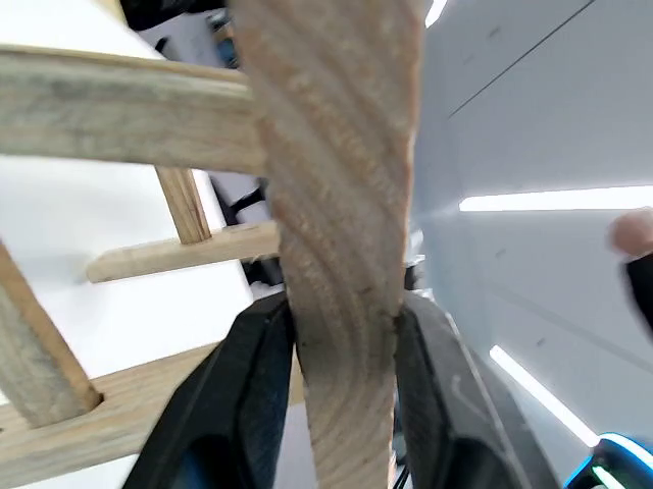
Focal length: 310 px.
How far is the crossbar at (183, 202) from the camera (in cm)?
22.7
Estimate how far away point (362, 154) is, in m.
0.07
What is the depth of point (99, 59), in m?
0.07
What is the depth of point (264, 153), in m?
0.07
